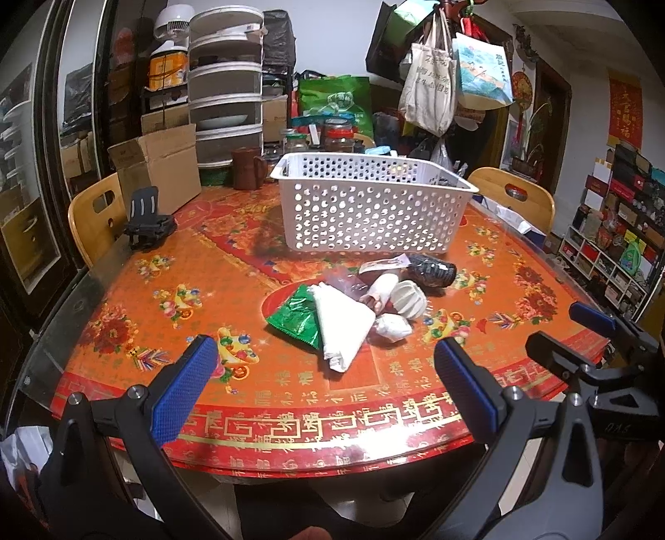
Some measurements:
Query: How far away from the viewer does the surface at [301, 119] sit?
Result: 112.6 centimeters
Query: Does this frame include the green foil packet? Return a boolean.
Result: True
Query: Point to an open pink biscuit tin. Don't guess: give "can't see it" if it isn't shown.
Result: can't see it
Query: What distance is the red patterned table at [174, 315] from the camera at? Don't guess: give "can't see it" if it isn't shown.
Result: 27.1 centimeters
